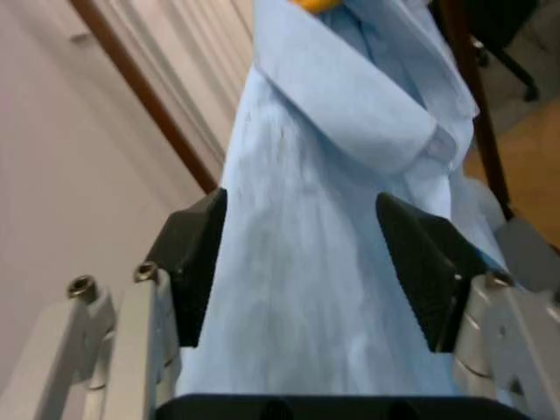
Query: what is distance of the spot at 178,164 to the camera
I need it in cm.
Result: 87.0 centimetres
